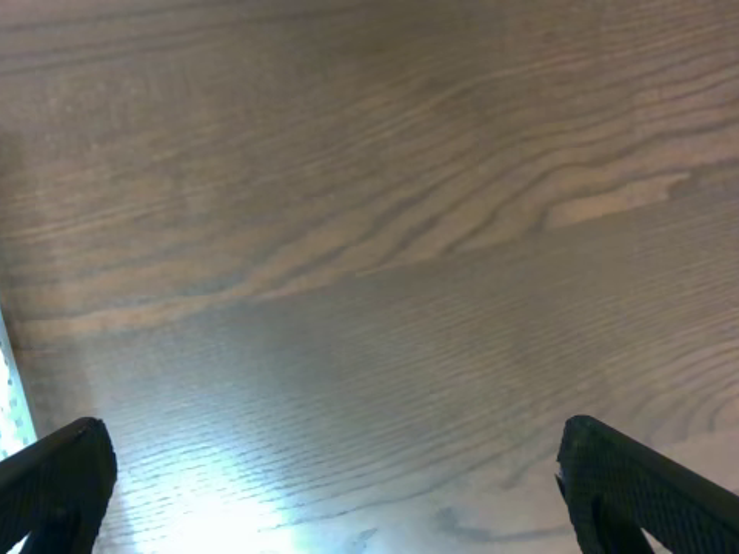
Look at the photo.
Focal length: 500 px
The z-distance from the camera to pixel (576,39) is 0.387 m.
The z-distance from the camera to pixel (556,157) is 0.384 m.
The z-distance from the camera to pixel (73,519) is 0.082 m.
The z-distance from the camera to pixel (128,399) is 0.340 m.
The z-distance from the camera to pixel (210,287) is 0.348 m.
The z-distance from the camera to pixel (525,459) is 0.381 m.
